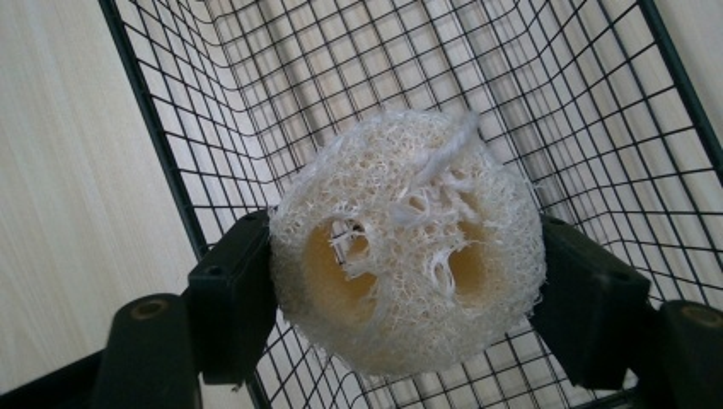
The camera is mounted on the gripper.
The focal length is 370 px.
Question: Estimate the loofah's real width, not how big it looks in the image.
(a) 113 mm
(b) 528 mm
(c) 52 mm
(d) 244 mm
Answer: (c)

Question: Say the depth of the loofah.
(a) 127 mm
(b) 235 mm
(c) 37 mm
(d) 69 mm
Answer: (d)

